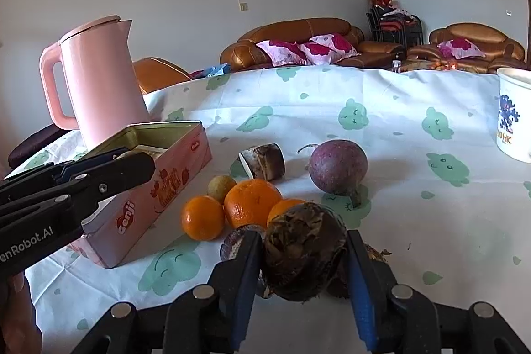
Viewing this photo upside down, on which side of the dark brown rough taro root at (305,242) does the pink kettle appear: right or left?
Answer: Right.
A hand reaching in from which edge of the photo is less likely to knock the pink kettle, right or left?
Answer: Right.
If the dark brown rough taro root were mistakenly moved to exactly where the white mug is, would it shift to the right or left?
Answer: Right.
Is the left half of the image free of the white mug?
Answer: Yes.
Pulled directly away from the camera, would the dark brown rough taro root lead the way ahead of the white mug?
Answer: No.
